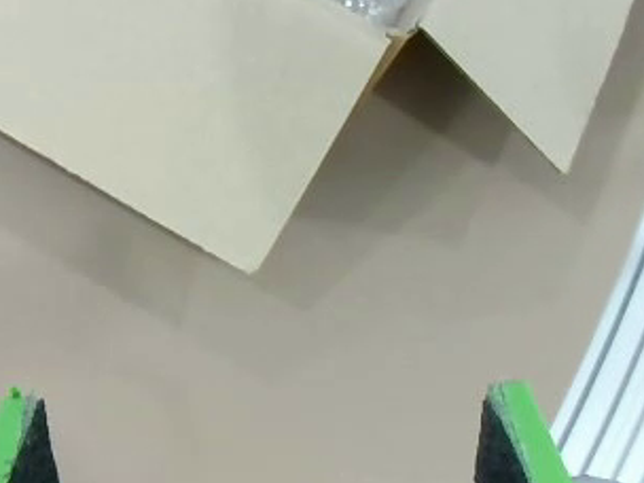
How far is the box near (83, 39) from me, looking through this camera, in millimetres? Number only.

334

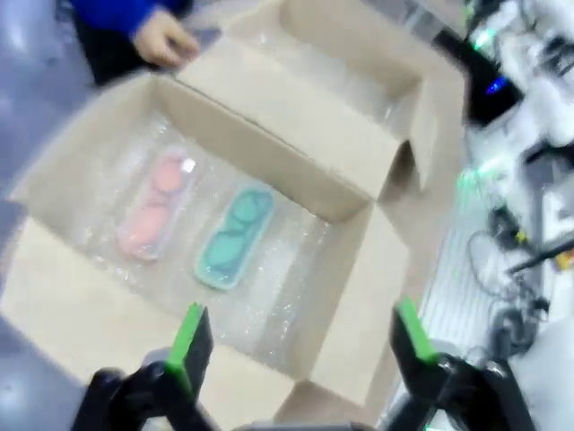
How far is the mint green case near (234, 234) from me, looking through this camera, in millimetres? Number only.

430

